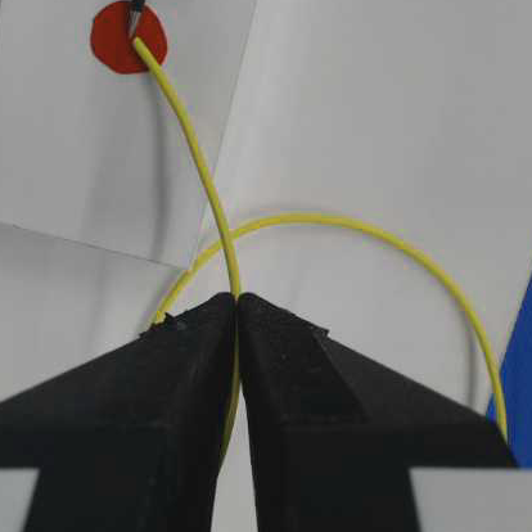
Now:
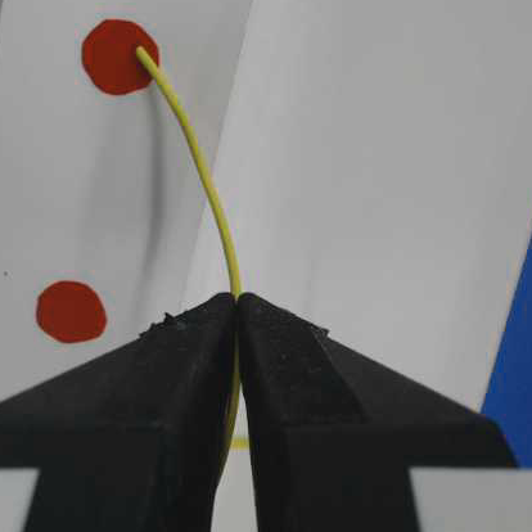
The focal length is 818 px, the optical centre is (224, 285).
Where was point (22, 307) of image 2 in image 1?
[77, 30]
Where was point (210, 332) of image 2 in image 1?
on the gripper
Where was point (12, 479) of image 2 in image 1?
on the gripper
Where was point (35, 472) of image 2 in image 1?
on the gripper
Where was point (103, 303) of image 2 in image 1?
[163, 29]
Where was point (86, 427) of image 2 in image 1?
on the gripper
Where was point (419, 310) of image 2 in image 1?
[490, 77]
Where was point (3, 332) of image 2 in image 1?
[55, 57]
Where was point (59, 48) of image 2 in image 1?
out of view
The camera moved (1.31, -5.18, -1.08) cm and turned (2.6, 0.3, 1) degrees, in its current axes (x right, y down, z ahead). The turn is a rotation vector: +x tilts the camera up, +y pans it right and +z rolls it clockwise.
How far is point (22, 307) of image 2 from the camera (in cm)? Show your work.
Same point in image 1: (77, 30)
Lens distortion: small
With the camera's turn undone = (77, 30) rotated by (-2.6, -0.3, -1) degrees = (70, 73)
Disparity in y = 73 - 307 = -234 px
Pixels from centre = 73 - 285 = -212 px
Depth = (focal length × move down - pixels from centre × move ahead) / disparity = (818 × (-5.18) - (-212) × (-1.08)) / (-234) = (-4237.24 - 228.96) / (-234) = -4466.2 / (-234) = 19.1 cm
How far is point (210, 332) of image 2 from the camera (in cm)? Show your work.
Same point in image 1: it moves with the camera, so can't triangulate
Estimated depth ≈ 12.4 cm
